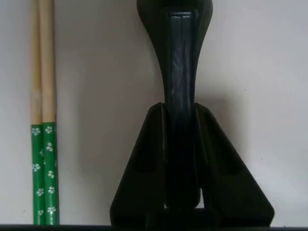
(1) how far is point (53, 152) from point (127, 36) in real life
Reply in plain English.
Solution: Roughly 0.104 meters.
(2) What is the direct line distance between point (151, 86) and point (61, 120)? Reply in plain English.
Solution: Straight line: 0.075 meters.
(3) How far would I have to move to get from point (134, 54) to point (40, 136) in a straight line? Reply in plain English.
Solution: Approximately 0.094 meters.
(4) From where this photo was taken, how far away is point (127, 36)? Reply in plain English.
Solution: 0.157 meters from the camera.
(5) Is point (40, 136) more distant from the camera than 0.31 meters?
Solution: nope
